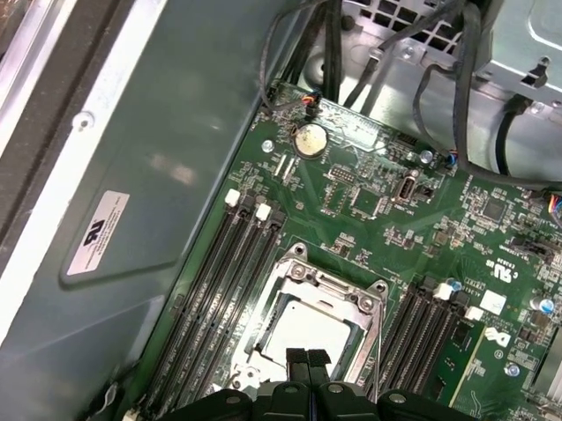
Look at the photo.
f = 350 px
Prompt: What's the depth to the spot at (520, 72)? Give it in cm.
Response: 14 cm

Prompt: how far is it the green circuit board @ (370, 219) to the spot at (206, 168)
Give it in cm.
Response: 10 cm

Prompt: depth from camera for the green circuit board @ (370, 219)
Give it in cm.
Response: 22 cm

Prompt: Which of these two is further from the camera: the spot at (468, 180), the spot at (169, 188)?
Response: the spot at (468, 180)

Prompt: Camera distance of the spot at (370, 363)? Give it in cm.
Response: 21 cm

